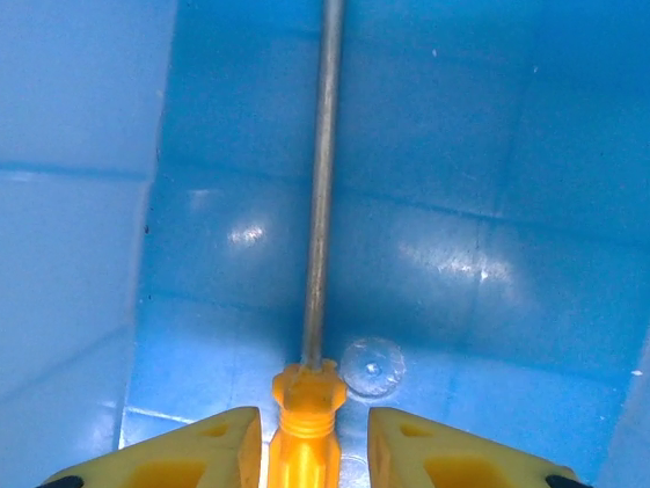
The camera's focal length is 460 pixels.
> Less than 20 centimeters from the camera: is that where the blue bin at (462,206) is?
yep
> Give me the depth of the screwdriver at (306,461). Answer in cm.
10.0 centimeters
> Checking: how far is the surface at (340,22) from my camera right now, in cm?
10.5 centimeters
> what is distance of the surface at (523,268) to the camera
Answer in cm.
11.0 centimeters
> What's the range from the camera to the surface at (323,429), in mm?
101 millimeters
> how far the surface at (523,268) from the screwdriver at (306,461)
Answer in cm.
6.8 centimeters
